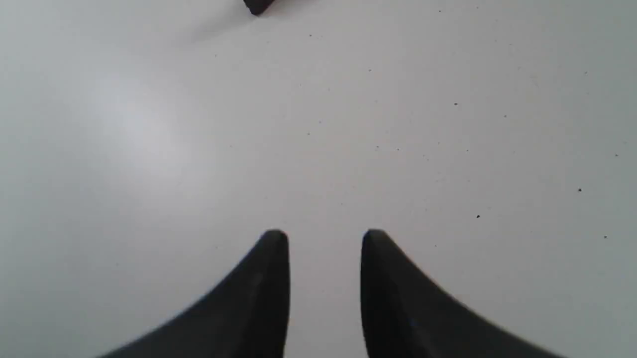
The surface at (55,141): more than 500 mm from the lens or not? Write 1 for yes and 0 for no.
0
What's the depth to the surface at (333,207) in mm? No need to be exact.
The camera is 293 mm from the surface at (333,207).
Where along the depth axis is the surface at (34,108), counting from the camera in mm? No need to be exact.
348 mm from the camera.
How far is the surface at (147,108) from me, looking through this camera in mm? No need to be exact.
The depth is 332 mm.
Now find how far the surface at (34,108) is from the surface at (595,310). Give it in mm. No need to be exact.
About 404 mm.
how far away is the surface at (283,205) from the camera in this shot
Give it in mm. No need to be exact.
It's about 299 mm away.
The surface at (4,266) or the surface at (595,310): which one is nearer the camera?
It's the surface at (595,310).
